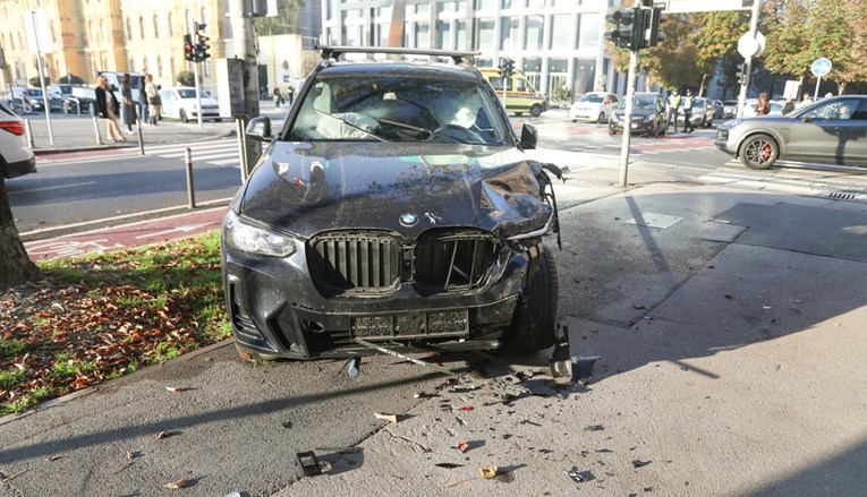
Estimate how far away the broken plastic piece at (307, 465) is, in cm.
302.1
